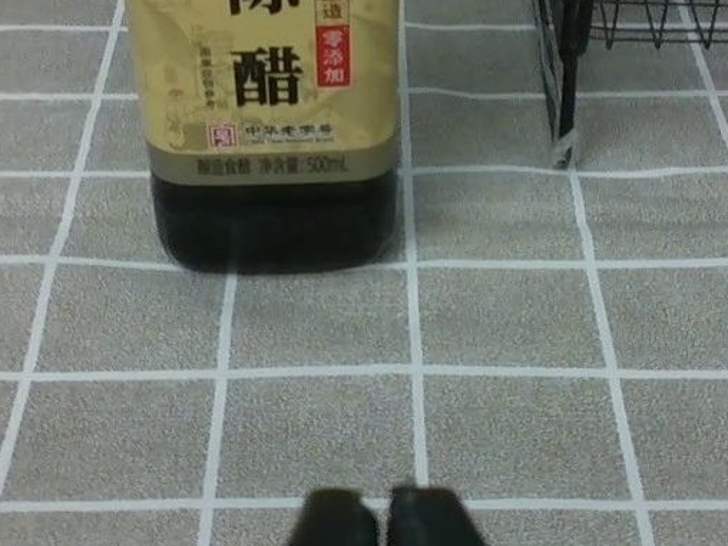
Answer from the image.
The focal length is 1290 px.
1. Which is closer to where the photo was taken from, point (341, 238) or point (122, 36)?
point (341, 238)
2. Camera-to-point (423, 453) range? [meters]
0.302
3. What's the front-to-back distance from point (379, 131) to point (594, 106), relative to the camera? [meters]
0.079
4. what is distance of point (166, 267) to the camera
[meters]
0.349
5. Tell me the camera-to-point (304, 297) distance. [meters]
0.339
